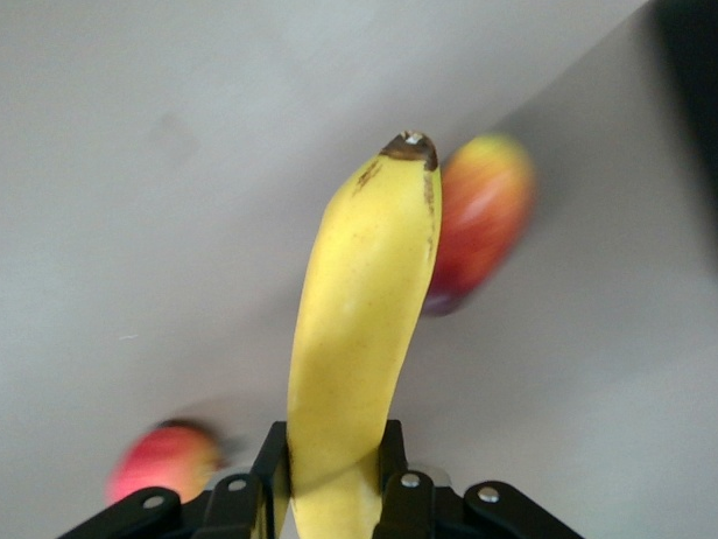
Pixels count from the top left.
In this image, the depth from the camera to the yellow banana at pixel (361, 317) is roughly 13 cm.
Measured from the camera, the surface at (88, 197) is 32 cm away.
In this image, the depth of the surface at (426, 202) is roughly 13 cm.
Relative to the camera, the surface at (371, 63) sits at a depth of 29 cm.
